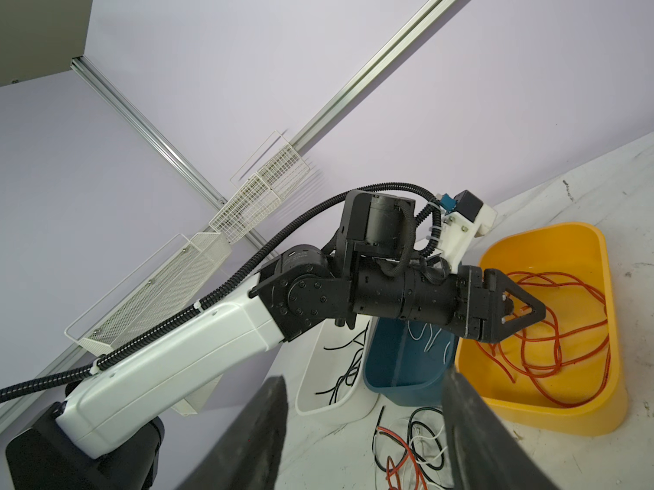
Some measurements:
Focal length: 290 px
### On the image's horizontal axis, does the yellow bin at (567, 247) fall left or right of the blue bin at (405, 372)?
Right.

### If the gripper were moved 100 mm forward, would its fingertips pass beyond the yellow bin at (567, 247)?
No.

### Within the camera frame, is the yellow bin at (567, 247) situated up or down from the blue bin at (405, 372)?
Up.

